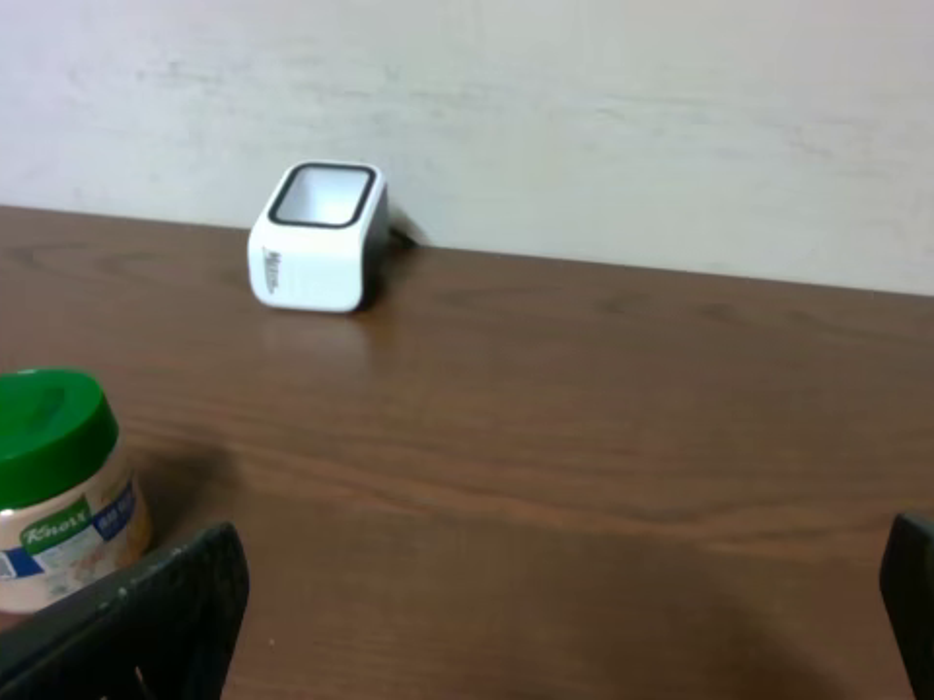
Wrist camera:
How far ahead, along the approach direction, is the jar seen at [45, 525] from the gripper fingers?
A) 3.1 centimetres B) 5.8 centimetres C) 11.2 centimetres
C
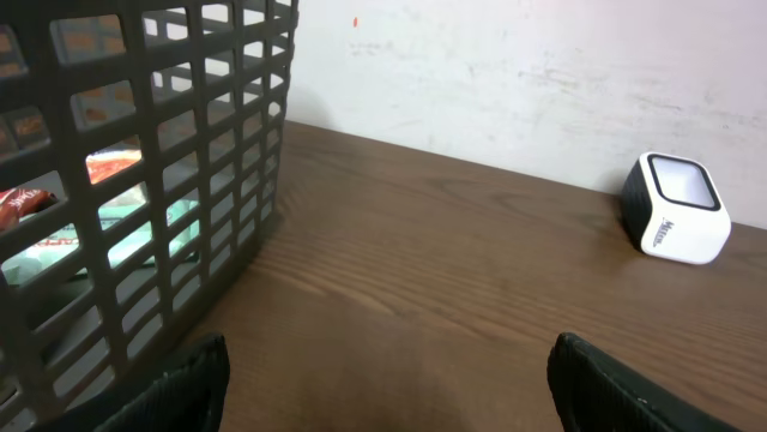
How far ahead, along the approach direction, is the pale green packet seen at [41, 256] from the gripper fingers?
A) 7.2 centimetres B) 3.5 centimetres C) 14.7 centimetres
C
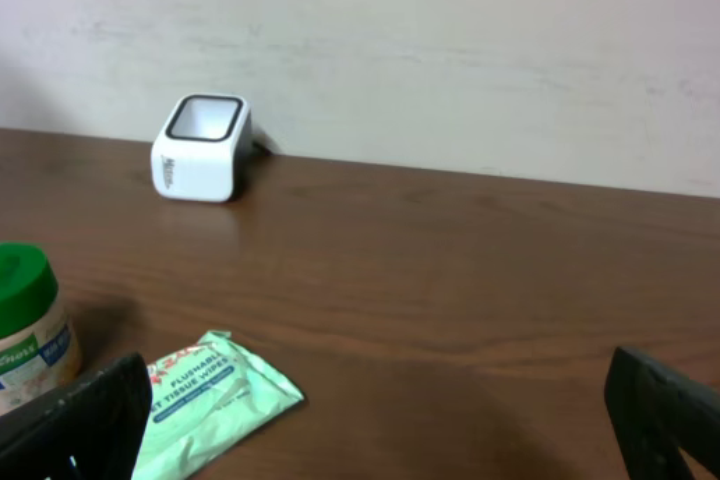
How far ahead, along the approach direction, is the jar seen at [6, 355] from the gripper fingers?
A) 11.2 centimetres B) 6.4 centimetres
A
